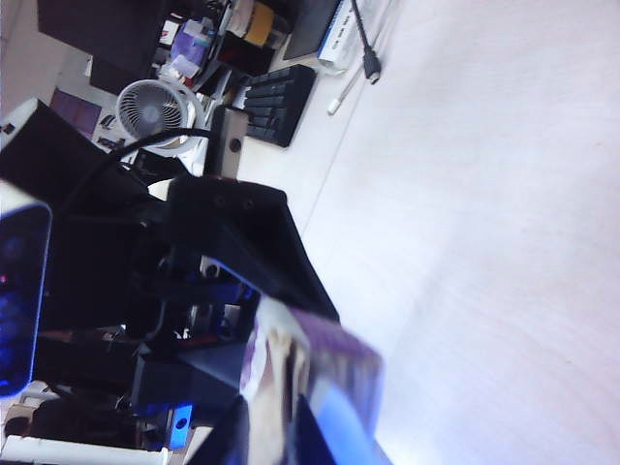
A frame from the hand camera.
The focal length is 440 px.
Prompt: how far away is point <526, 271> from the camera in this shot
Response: 25.9 centimetres

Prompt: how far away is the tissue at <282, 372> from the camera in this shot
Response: 10.8 centimetres

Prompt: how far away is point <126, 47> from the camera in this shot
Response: 120.6 centimetres

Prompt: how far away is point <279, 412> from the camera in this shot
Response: 10.5 centimetres

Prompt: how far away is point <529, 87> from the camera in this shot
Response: 30.5 centimetres

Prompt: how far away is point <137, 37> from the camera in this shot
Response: 118.8 centimetres

